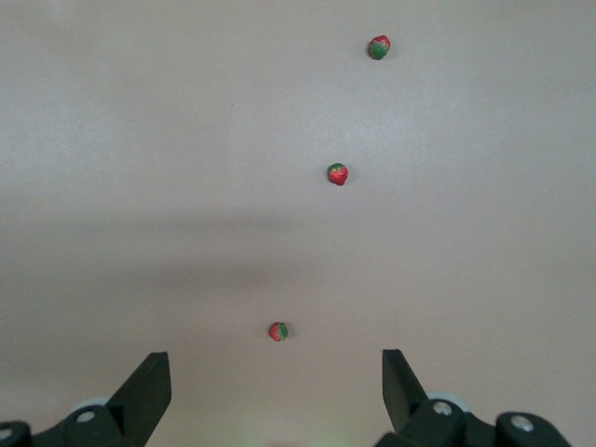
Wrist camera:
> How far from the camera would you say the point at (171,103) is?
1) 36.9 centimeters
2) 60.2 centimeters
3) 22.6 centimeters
2) 60.2 centimeters
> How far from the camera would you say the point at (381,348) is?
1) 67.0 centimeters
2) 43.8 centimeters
1) 67.0 centimeters
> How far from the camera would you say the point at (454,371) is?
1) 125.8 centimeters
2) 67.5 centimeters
2) 67.5 centimeters
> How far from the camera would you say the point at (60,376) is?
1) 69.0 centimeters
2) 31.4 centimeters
1) 69.0 centimeters
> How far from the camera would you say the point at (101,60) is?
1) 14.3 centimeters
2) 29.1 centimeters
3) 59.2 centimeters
3) 59.2 centimeters
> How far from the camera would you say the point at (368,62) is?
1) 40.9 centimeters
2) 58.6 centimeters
2) 58.6 centimeters
